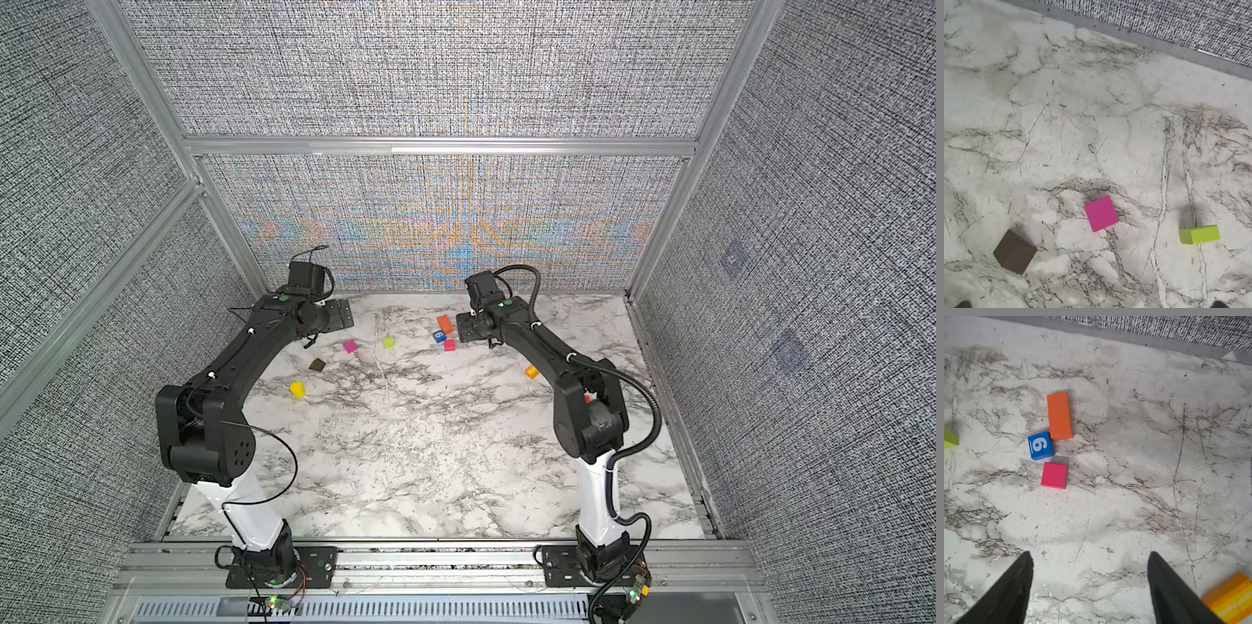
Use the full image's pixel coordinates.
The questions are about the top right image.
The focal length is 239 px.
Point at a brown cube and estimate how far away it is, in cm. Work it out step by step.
Location: (1015, 251)
Edge pixels: (999, 243), (1029, 263)
Apparent size = √((1029 − 999)² + (263 − 243)²) = 36 px
Actual size ≈ 3.8 cm
Distance from the camera = focal length × actual size / apparent size = 239 × 3.8 / 36 = 25.2 cm
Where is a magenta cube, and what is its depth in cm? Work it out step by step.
Location: (1101, 213)
Edge pixels: (1088, 218), (1114, 207)
Apparent size = √((1114 − 1088)² + (218 − 207)²) = 28 px
Actual size ≈ 3.1 cm
Distance from the camera = focal length × actual size / apparent size = 239 × 3.1 / 28 = 26.5 cm
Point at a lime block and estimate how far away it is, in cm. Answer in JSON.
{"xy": [1198, 234], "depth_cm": 24.8}
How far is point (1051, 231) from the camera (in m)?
0.27
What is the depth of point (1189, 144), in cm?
29.8
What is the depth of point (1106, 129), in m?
0.29
